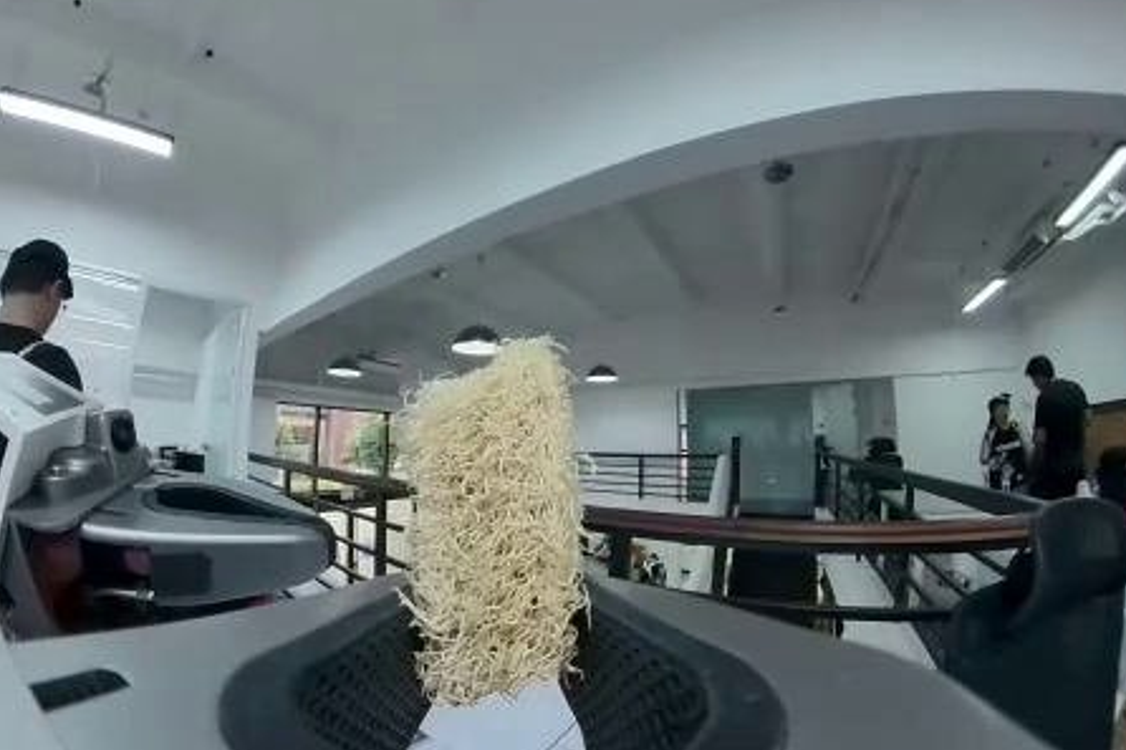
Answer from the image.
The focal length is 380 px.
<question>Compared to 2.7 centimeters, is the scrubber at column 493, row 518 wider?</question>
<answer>yes</answer>
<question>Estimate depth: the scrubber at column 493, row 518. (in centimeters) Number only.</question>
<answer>8.3</answer>
